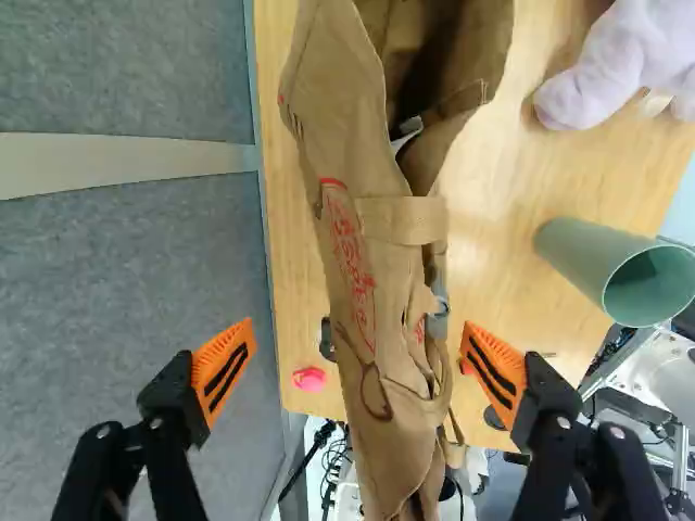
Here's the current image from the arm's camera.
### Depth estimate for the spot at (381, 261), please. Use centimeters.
~13.0 cm

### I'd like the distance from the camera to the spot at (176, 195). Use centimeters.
~30.1 cm

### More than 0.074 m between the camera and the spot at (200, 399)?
yes

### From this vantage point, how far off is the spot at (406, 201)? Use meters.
~0.108 m

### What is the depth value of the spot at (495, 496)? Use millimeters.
~1854 mm

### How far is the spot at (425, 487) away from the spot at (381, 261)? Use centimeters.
~16.4 cm

